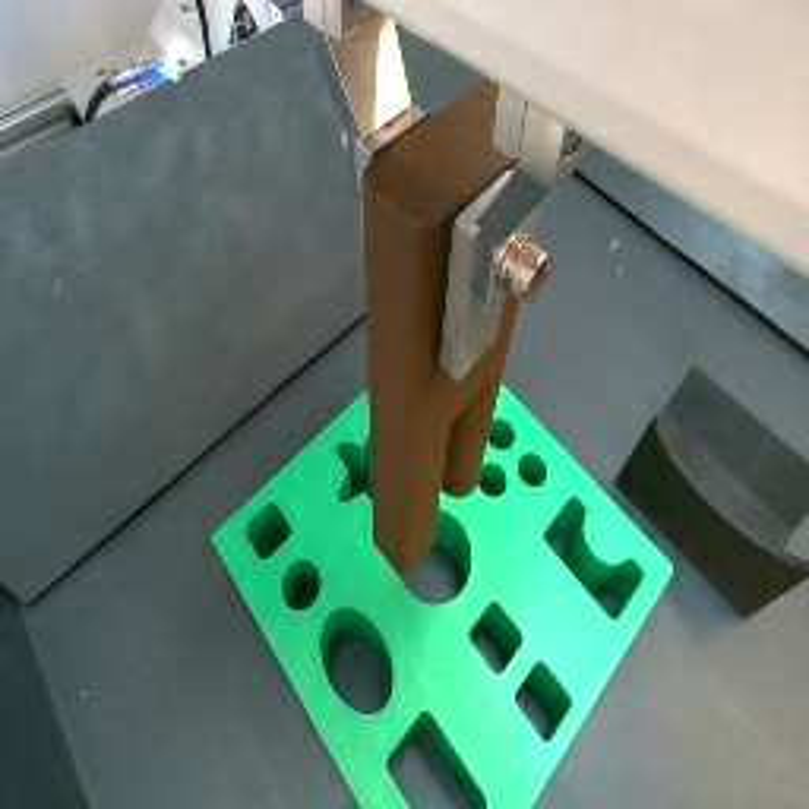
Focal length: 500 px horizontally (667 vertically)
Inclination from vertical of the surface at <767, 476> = 36 degrees
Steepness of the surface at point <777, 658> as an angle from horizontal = 0 degrees
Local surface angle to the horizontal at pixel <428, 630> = 0 degrees
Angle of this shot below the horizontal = 55 degrees
